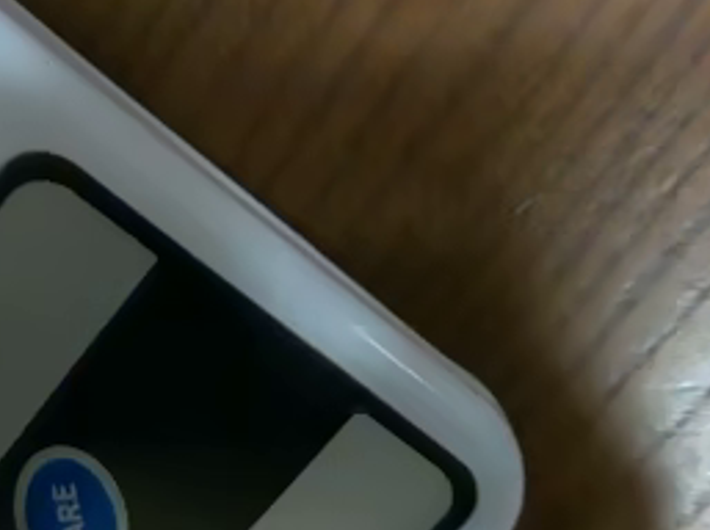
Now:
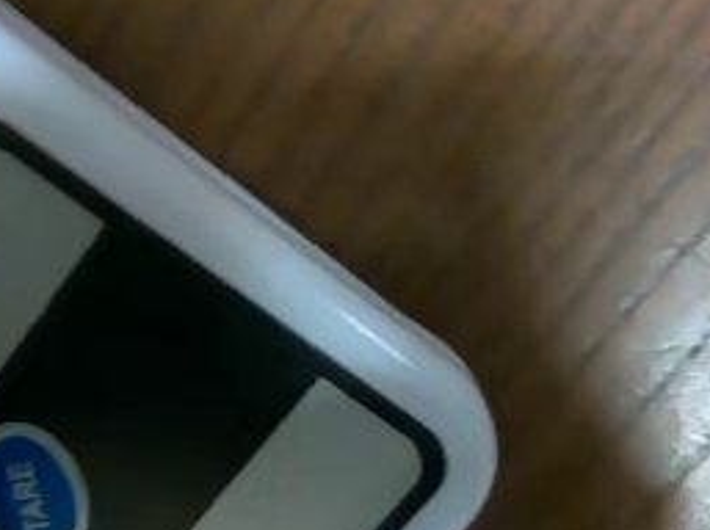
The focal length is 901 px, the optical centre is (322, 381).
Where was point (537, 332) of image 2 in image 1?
[562, 368]
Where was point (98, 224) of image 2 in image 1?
[152, 258]
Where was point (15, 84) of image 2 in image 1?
[79, 123]
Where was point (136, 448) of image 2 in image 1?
[178, 474]
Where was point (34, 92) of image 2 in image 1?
[86, 122]
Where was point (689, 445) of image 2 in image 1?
[705, 481]
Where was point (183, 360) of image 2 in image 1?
[228, 390]
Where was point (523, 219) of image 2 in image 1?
[552, 259]
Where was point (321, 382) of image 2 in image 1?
[360, 415]
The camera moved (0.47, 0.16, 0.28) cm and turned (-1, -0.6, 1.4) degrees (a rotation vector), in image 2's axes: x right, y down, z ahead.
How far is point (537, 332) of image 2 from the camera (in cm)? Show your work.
Same point in image 1: (562, 368)
Lens distortion: small
Without the rotation = (562, 368) rotated by (1, 0.6, -1.4) degrees = (572, 346)
Parallax in x = 572 − 537 = 35 px
Pixels from centre = 572 − 322 = 250 px
Depth = (focal length × move right − pixels from centre × move ahead) / parallax = (901 × 0.47 − 250 × 0.28) / 35 = (423.47 − 70) / 35 = 353.47 / 35 = 10.1 cm
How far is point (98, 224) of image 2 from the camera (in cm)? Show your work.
Same point in image 1: (152, 258)
Lens distortion: small
Without the rotation = (152, 258) rotated by (1, 0.6, -1.4) degrees = (158, 246)
Parallax in x = 158 − 98 = 60 px
Pixels from centre = 158 − 322 = -164 px
Depth = (focal length × move right − pixels from centre × move ahead) / parallax = (901 × 0.47 − (-164) × 0.28) / 60 = (423.47 − (-45.92)) / 60 = 469.39 / 60 = 7.8 cm
